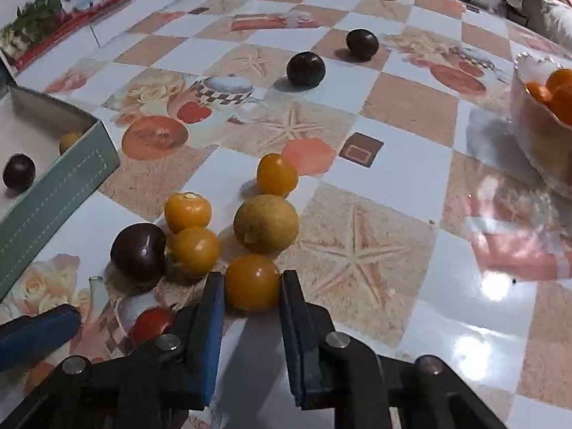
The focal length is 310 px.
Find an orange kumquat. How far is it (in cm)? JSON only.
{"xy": [253, 282], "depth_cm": 11.4}
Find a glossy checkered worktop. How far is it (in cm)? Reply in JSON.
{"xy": [482, 366], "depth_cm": 9.1}
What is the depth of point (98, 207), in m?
0.172
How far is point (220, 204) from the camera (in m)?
0.161
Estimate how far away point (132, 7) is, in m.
1.628
